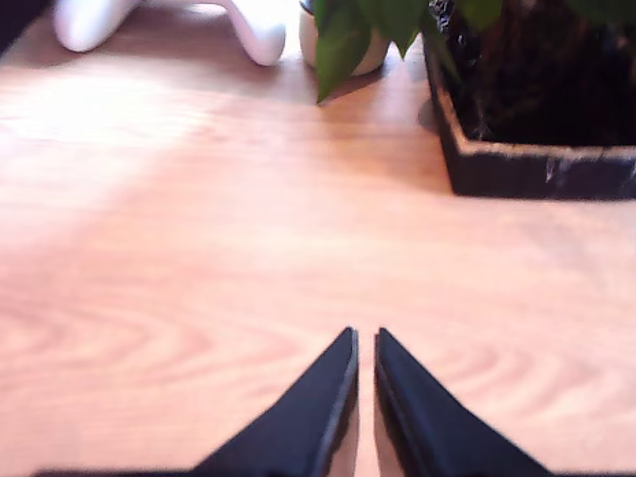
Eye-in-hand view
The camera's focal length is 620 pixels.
1. Less than 66 centimetres between the lens and the white game controller at pixel (103, 4)? Yes or no?
Yes.
2. Estimate how far from the lens the potted plant at pixel (553, 89) is. Use centimetres. Roughly is fine. Don't use digits.
Thirty-eight centimetres.
3. What's the distance to the point at (453, 407) from the camera position (centimetres)? Roughly is fine. Don't use digits.
Nine centimetres.
